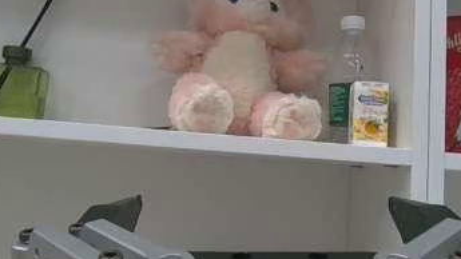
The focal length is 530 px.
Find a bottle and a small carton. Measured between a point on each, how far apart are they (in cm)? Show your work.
Bottle: at (11, 88), depth ≈ 74.1 cm
Small carton: at (370, 96), depth ≈ 61.8 cm
Offset in the image plane ≈ 47.9 cm
Depth offset = 74.1 − 61.8 = 12.3 cm
Distance = √(offset in the image plane² + depth offset²) = √(47.9² + 12.3²) = 49.5 cm
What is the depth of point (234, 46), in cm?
70.1
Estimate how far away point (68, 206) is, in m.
0.756
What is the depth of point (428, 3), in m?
0.598
